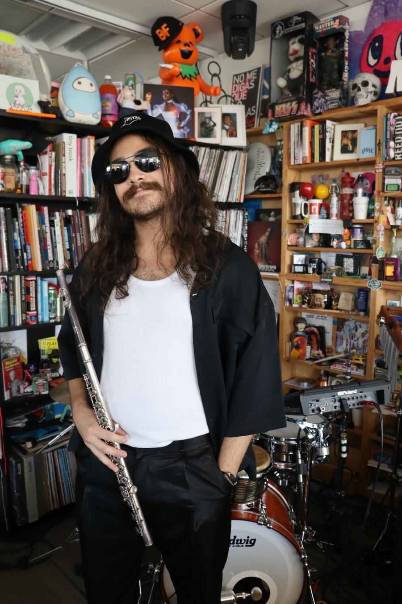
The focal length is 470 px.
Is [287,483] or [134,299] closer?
[134,299]

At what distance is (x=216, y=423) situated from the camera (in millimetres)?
1328

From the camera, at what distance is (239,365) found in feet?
4.42

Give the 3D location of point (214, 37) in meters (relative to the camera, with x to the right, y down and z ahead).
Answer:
(0.09, -1.80, 3.20)

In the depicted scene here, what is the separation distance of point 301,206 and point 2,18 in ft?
7.63

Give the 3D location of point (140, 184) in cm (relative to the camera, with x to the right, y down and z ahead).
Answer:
(-18, -35, 140)

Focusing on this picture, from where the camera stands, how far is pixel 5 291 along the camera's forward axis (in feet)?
8.21

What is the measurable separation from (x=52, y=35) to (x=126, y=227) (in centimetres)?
254

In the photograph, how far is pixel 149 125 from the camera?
141 centimetres

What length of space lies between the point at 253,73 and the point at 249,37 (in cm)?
56

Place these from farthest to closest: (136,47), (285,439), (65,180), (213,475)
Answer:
1. (136,47)
2. (65,180)
3. (285,439)
4. (213,475)

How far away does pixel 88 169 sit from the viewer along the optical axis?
2.67 m

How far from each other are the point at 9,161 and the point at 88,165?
0.42 m

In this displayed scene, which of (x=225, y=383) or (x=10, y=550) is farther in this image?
(x=10, y=550)

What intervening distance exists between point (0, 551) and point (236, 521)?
1375mm

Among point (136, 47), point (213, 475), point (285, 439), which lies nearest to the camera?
point (213, 475)

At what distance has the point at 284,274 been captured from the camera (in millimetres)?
3148

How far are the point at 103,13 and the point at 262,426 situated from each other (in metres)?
2.67

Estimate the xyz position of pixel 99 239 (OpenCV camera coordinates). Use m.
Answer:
(-0.35, -0.22, 1.65)

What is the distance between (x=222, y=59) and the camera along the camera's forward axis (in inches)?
139

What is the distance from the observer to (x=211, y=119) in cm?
305

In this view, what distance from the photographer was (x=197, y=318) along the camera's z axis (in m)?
1.33

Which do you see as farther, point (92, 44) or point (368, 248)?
point (92, 44)
